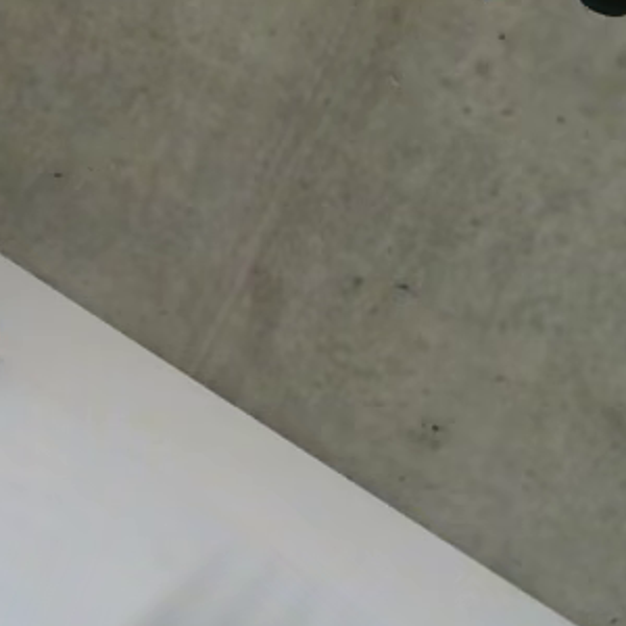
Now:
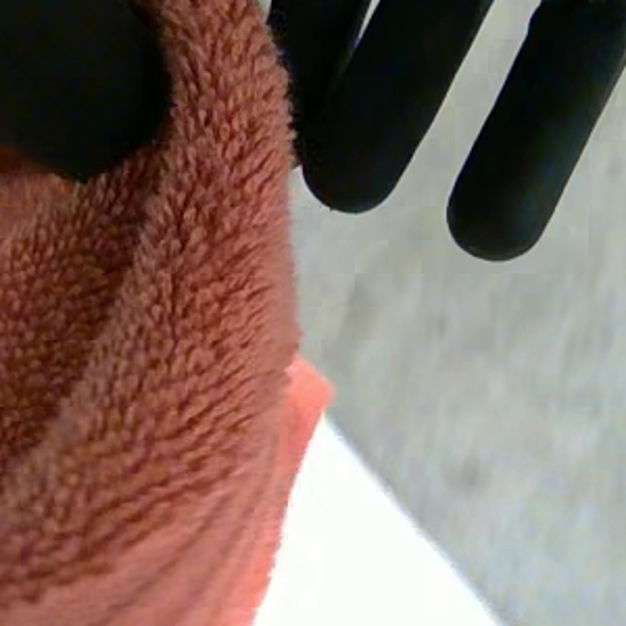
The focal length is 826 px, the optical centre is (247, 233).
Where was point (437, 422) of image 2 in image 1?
[380, 388]
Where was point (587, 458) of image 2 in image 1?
[542, 376]
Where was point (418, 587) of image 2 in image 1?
[413, 569]
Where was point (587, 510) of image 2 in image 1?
[558, 429]
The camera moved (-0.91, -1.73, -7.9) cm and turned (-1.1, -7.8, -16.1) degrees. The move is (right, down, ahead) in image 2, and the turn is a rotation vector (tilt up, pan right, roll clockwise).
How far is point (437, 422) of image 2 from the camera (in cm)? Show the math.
Match in image 1: (380, 388)
Lens distortion: small
Without the rotation = (380, 388) rotated by (1.1, 7.8, 16.1) degrees = (448, 423)
Shift in x = 448 − 437 = 11 px
Pixels from centre = 448 − 247 = 201 px
Depth = (focal length × move right − pixels from centre × move ahead) ÷ shift = (826 × (-0.91) − 201 × (-7.9)) ÷ 11 = (-751.66 − (-1587.9)) ÷ 11 = 836.24 ÷ 11 = 76.0 cm
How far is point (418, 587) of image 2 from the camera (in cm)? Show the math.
Match in image 1: (413, 569)
Lens distortion: small
Without the rotation = (413, 569) rotated by (1.1, 7.8, 16.1) degrees = (429, 610)
Shift in y = 610 − 587 = 23 px
Pixels from centre = 610 − 233 = 377 px
Depth = (focal length × move down − pixels from centre × move ahead) ÷ shift = (826 × (-1.73) − 377 × (-7.9)) ÷ 23 = (-1428.98 − (-2978.3)) ÷ 23 = 1549.32 ÷ 23 = 67.4 cm
